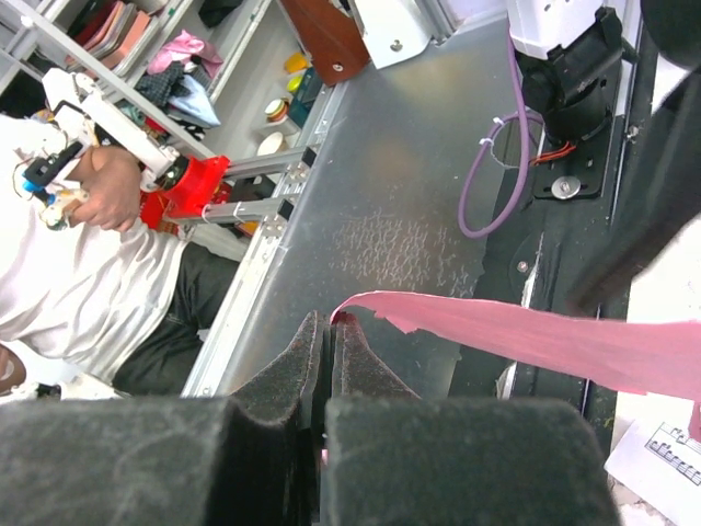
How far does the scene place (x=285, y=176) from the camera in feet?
2.74

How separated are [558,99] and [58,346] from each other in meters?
1.09

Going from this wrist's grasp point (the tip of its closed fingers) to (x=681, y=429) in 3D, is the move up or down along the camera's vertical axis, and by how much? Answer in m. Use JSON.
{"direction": "down", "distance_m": 0.104}

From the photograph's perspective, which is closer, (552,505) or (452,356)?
(552,505)

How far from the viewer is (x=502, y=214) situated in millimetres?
459

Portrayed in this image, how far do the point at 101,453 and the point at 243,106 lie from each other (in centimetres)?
263.8

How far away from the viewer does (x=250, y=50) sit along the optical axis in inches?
95.96

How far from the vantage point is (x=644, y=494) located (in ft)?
1.05

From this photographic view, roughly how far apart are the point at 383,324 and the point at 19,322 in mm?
845

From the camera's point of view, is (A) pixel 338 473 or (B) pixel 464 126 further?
(B) pixel 464 126

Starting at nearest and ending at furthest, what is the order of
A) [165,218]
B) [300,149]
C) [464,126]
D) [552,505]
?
[552,505] → [464,126] → [300,149] → [165,218]

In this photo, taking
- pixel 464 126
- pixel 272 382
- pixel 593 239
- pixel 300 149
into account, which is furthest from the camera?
pixel 300 149

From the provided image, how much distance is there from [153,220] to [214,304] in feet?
1.02

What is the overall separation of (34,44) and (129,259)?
1.32m

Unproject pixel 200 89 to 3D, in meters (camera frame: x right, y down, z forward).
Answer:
(-0.671, -0.776, 1.871)

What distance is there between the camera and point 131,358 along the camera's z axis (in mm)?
985

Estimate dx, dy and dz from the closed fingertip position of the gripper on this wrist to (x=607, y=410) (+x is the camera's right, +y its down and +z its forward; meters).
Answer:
(0.220, 0.102, 0.209)

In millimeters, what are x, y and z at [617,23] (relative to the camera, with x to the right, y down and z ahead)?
(236, -217, 379)

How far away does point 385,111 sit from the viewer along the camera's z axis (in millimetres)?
748

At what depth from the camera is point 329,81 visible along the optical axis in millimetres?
892

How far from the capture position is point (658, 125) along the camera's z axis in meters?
0.14

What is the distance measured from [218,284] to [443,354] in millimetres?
695

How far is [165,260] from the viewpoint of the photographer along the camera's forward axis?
1.04 meters

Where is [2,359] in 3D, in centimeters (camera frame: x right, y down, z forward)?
(-76.4, 20.4, 92.3)

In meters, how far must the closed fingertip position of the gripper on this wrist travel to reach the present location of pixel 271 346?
0.53

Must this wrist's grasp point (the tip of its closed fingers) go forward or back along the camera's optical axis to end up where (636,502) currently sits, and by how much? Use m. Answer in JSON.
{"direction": "forward", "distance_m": 0.171}

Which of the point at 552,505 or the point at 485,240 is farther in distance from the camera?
the point at 485,240
